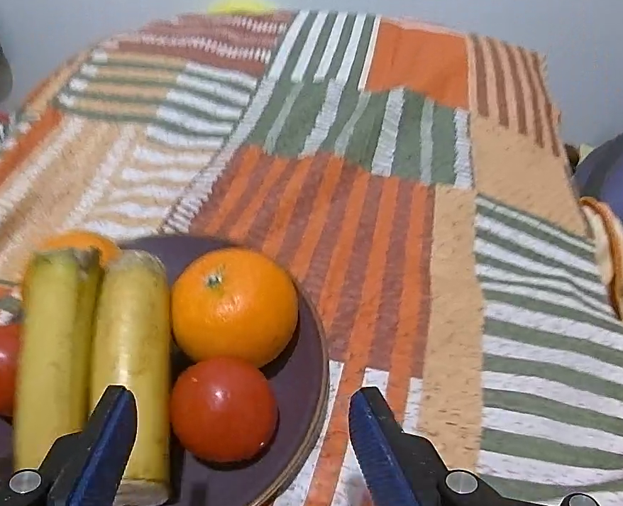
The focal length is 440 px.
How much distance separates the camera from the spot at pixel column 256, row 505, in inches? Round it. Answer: ~6 in
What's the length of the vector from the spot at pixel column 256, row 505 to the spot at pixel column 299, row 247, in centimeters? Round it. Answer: ~17 cm
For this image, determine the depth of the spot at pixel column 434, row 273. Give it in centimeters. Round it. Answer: ~28 cm
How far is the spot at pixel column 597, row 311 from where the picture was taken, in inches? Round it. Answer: ~10 in
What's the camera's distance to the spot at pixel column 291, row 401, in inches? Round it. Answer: ~8 in
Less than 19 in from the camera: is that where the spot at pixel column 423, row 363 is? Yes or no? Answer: Yes
